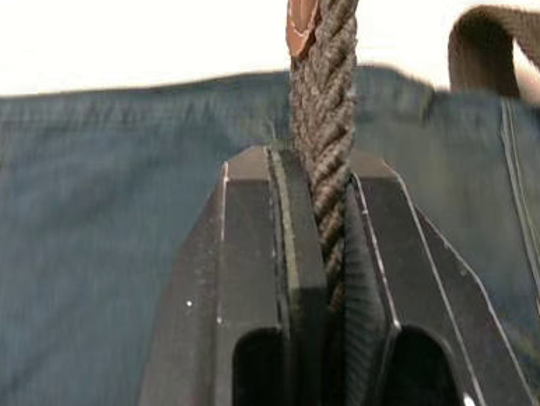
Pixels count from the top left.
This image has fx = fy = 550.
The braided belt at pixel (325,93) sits 0.075 metres from the camera.
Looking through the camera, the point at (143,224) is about 0.235 metres away.
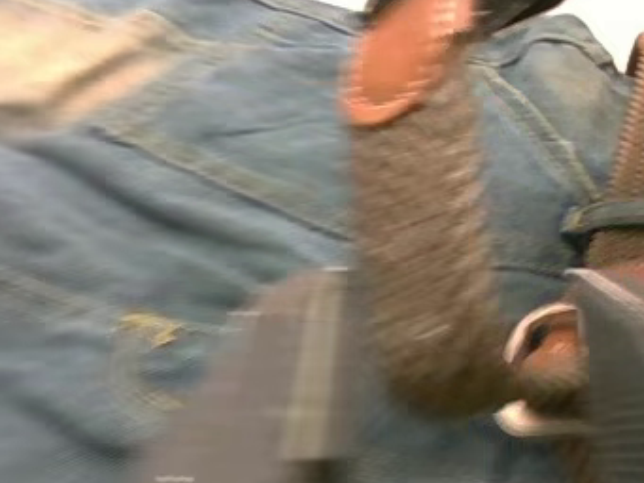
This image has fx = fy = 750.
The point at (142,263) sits 0.282 metres from the camera.
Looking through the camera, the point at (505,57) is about 0.381 metres away.
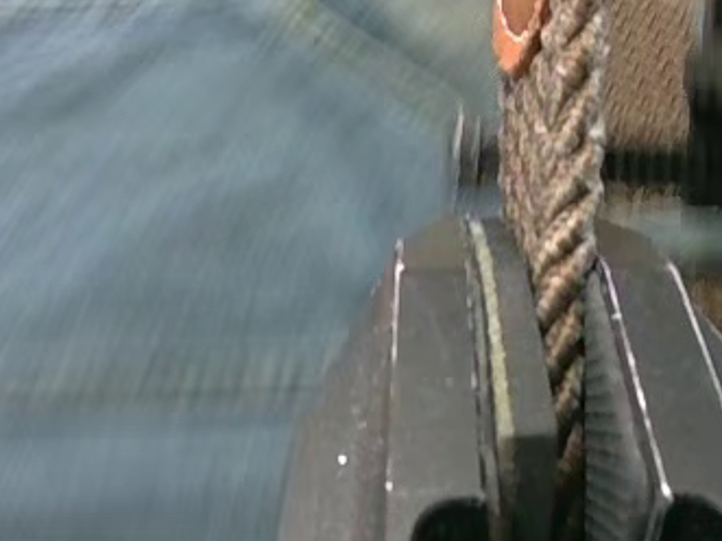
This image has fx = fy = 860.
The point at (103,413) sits 0.219 metres from the camera.
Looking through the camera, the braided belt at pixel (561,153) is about 0.072 metres away.
